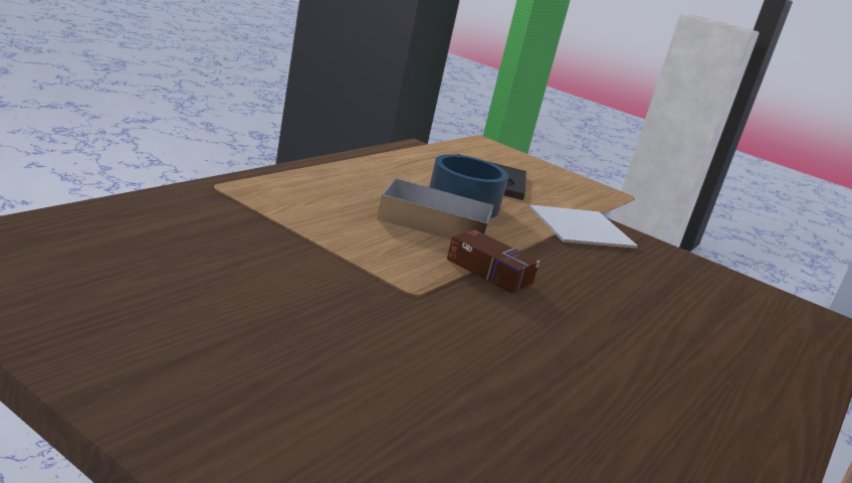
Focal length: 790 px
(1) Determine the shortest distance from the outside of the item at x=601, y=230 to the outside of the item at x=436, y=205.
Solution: approximately 3.5in
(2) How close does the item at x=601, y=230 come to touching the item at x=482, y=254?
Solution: approximately 5.5in
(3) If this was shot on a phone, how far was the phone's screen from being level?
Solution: approximately 67°
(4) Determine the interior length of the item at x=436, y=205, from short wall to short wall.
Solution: approximately 4.6in
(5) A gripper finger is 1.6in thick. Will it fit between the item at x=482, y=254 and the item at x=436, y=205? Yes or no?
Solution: no
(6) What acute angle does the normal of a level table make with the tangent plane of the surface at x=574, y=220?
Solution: approximately 90°
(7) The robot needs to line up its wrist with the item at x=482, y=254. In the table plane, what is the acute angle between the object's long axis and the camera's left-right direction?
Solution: approximately 38°
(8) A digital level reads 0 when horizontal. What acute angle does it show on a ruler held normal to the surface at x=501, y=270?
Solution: approximately 0°
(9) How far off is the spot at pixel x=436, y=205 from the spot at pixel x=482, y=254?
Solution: approximately 6.1in
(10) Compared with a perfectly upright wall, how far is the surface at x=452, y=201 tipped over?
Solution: approximately 0°
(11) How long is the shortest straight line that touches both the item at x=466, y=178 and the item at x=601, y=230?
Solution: approximately 2.0in
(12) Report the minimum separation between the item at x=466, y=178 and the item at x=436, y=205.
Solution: approximately 0.5in
